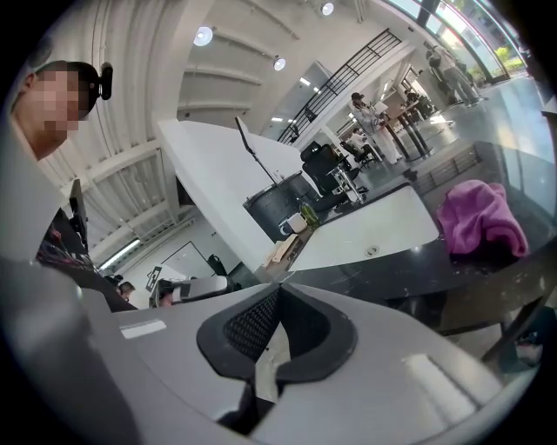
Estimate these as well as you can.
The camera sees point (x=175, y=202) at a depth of 264 centimetres.
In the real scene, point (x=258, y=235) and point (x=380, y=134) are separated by 279 centimetres, point to point.
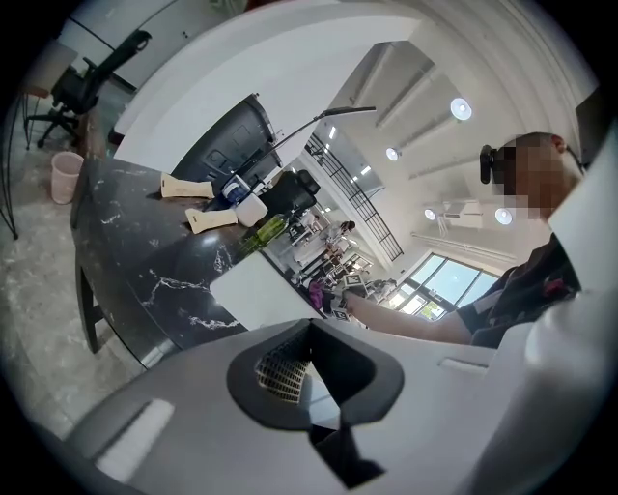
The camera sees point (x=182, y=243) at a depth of 18 centimetres.
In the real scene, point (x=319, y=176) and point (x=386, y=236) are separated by 371 centimetres, point to point.
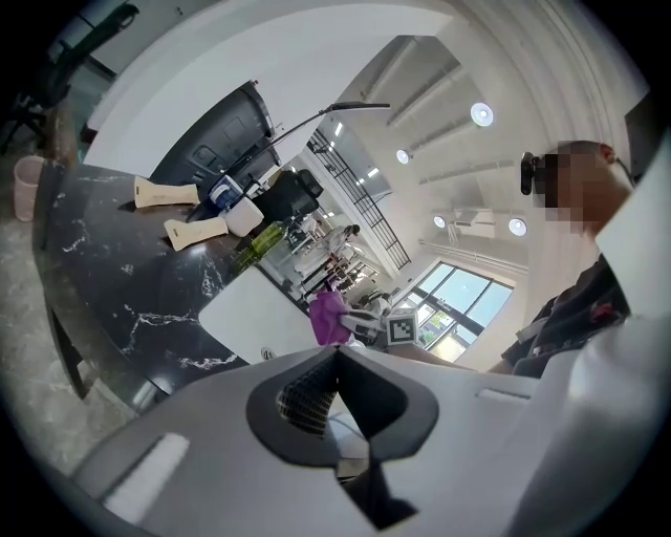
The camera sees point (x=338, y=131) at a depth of 466 centimetres.
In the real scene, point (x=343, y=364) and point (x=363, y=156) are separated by 645 centimetres, point to point.
